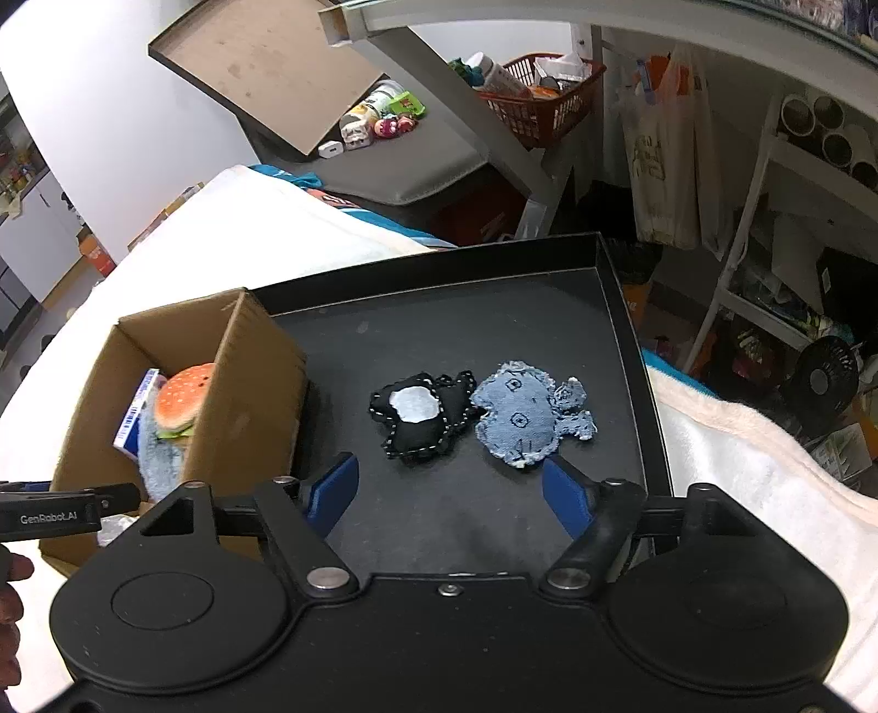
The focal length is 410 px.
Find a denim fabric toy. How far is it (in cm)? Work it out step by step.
Pixel: (530, 414)
Endpoints: (476, 433), (582, 385)
Apparent size = √((582 − 476)² + (433 − 385)²) = 116 px
True size ≈ 6.7 cm
Distance = focal length × true size ÷ apparent size = 410 × 6.7 ÷ 116 = 23.7 cm
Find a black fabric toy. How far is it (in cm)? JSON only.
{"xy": [419, 414], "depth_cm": 24.1}
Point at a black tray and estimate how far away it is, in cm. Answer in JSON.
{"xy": [619, 307], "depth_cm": 25.2}
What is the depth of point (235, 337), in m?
0.21
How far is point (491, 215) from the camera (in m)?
0.69
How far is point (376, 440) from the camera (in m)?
0.26
